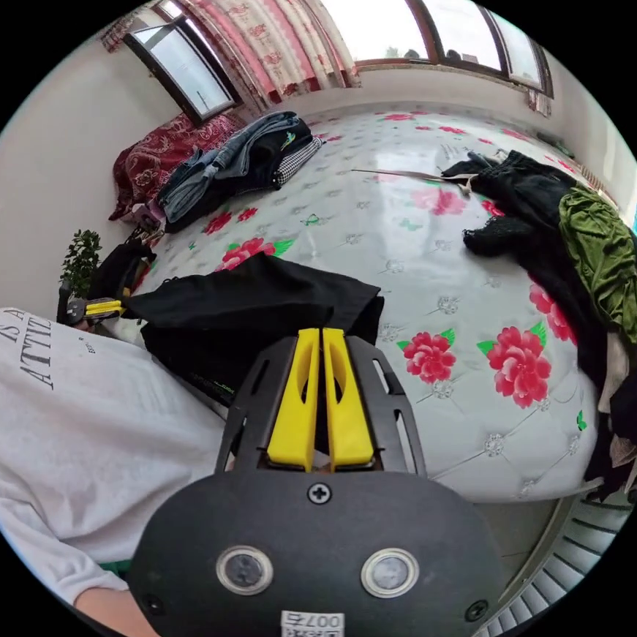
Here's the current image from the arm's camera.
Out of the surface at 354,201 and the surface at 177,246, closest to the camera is the surface at 354,201.
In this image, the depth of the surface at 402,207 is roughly 19.0 in.
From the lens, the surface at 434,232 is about 16.4 in away.
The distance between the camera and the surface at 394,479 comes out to 1.7 in.
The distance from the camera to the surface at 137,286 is 33.3 in.
